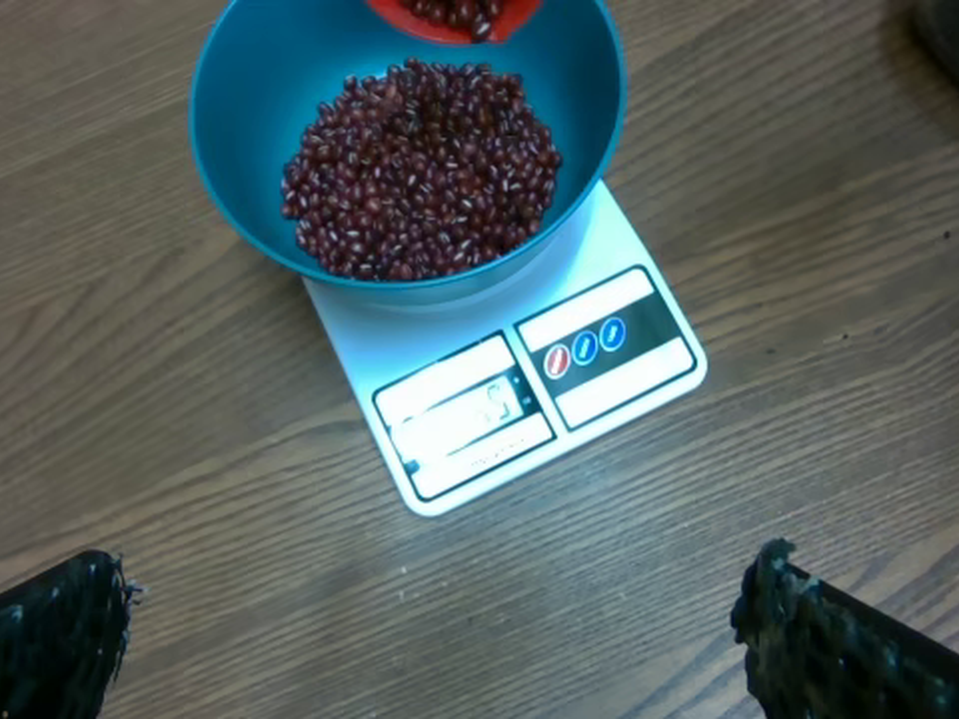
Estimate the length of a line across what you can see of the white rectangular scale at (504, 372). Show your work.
Actual size: about 15.1 cm
Edge pixels: (360, 404), (655, 266)
Size in the image = sqrt((655 - 360)^2 + (404 - 266)^2) = 326 px
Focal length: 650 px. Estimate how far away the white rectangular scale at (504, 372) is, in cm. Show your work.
Depth = focal length * actual size / size in the image = 650 * 15.1 / 326 = 30.1 cm
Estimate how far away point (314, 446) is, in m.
0.315
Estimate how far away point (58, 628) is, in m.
0.081
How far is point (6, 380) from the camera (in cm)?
33.8
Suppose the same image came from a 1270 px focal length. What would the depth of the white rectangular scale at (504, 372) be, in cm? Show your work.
Depth = focal length * actual size / size in the image = 1270 * 15.1 / 326 = 58.8 cm
